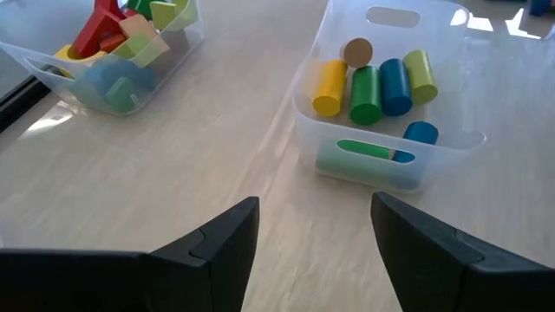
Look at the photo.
[INFO] length estimate for the green block at 120,92 (cm): 3.8
